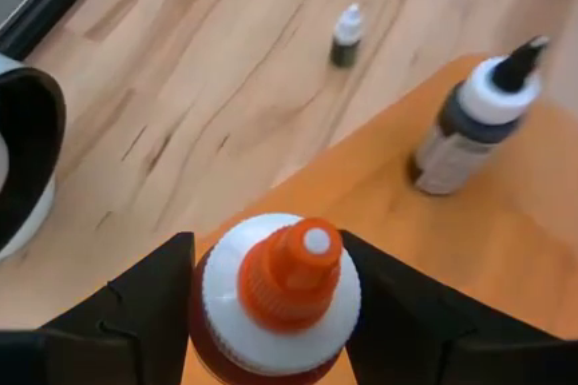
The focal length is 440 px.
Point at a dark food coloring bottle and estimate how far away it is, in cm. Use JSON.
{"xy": [489, 100], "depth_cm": 18.8}
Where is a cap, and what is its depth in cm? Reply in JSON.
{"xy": [291, 266], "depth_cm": 6.7}
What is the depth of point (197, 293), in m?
0.086
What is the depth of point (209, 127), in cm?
30.7
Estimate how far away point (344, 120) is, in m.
0.300
